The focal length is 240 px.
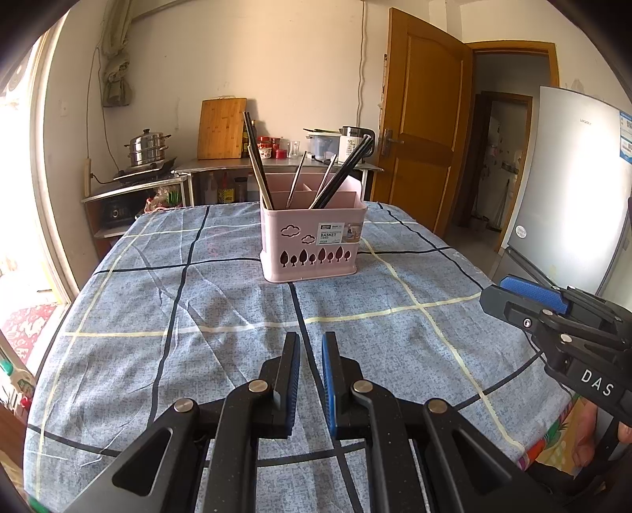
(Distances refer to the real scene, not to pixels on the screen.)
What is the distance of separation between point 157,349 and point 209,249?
0.221 m

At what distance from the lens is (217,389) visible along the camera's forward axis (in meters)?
0.199

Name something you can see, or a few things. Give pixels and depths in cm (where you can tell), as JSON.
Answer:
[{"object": "blue checked tablecloth", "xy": [198, 316], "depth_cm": 27.1}, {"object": "counter", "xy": [277, 164], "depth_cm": 123.1}, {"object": "pink utensil basket", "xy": [312, 245], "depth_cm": 33.8}, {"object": "fridge", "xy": [573, 190]}, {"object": "steamer pot", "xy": [148, 148], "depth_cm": 101.4}, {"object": "wooden door", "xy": [423, 118], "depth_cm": 124.8}]

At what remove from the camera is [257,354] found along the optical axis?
23.9 centimetres

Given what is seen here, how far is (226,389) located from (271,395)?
157 millimetres

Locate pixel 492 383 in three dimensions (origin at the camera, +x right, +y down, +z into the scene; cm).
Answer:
(21.1, 12.6, 20.7)

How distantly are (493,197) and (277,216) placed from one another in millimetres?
3909

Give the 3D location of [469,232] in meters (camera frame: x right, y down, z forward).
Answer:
(2.082, -0.583, 2.708)

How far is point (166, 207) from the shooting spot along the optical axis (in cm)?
112.3

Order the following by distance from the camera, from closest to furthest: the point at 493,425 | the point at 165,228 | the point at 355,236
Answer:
the point at 493,425 → the point at 355,236 → the point at 165,228

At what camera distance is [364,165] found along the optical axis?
4.369 ft

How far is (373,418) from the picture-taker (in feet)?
0.203

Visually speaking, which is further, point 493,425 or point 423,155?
point 423,155

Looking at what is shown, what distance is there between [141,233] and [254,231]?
11.28 inches

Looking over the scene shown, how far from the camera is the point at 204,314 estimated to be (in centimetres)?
27.5

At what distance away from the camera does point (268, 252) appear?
33.4cm

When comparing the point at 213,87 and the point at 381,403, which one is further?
the point at 213,87

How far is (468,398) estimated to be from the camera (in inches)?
7.70
